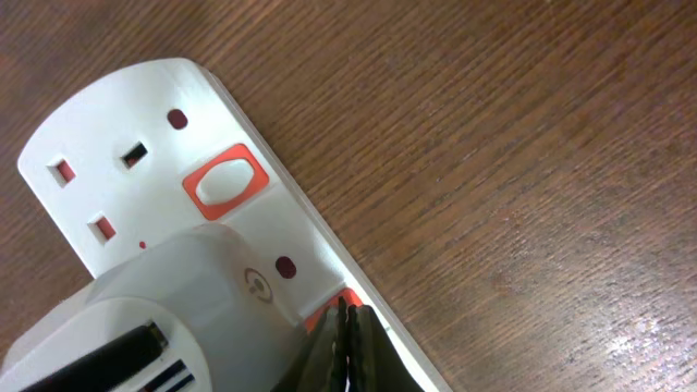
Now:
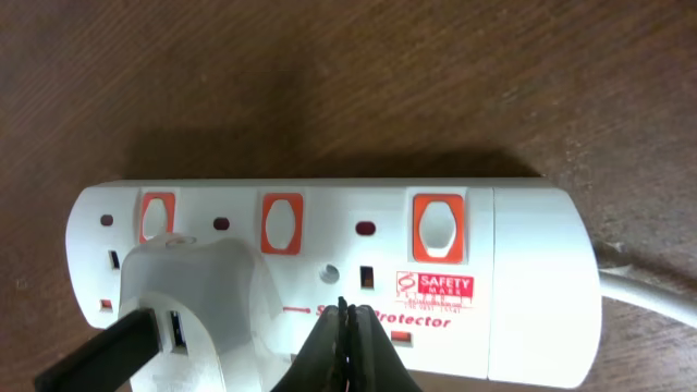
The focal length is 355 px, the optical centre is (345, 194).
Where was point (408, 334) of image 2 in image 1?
out of view
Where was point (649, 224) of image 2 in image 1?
out of view
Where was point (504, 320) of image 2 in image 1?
out of view
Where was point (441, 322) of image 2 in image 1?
out of view
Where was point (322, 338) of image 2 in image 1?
on the gripper
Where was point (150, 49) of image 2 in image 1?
out of view
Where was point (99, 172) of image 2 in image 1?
out of view
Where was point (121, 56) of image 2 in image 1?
out of view
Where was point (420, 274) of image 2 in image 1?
out of view
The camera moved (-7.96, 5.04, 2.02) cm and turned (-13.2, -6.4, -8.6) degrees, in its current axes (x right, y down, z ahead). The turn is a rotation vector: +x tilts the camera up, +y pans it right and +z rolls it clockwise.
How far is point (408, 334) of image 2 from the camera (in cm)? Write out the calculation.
Same point in image 1: out of view, so can't triangulate
Estimated depth ≈ 12.0 cm
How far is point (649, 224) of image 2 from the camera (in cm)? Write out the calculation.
Same point in image 1: out of view, so can't triangulate
Estimated depth ≈ 11.9 cm
